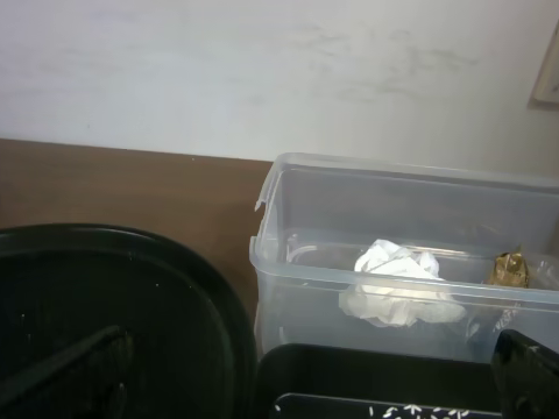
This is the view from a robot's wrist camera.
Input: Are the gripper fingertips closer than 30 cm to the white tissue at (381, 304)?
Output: Yes.
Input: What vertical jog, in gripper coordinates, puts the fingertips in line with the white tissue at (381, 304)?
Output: 7.8 cm down.
